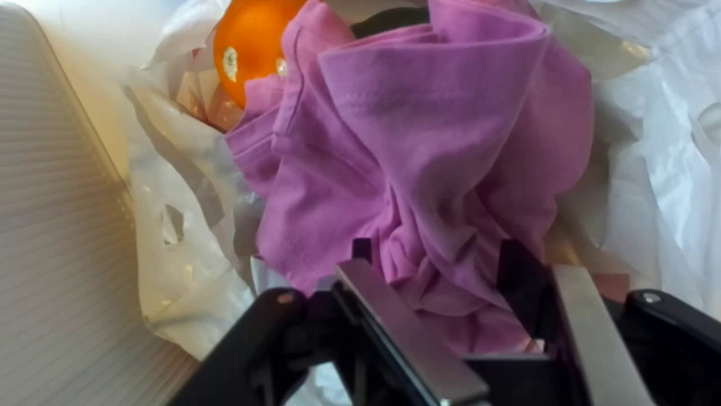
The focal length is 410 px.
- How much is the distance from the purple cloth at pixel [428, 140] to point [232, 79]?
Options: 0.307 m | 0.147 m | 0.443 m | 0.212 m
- 0.147 m
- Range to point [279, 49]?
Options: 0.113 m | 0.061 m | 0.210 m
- 0.210 m
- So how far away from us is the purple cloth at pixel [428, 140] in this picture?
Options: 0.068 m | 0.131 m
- 0.131 m
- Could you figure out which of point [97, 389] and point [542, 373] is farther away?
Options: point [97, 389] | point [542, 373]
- point [97, 389]
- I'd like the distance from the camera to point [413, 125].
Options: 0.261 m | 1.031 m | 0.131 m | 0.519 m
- 0.131 m
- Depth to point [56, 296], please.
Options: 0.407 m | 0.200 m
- 0.200 m
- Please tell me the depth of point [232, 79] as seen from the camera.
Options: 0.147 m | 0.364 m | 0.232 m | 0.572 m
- 0.232 m
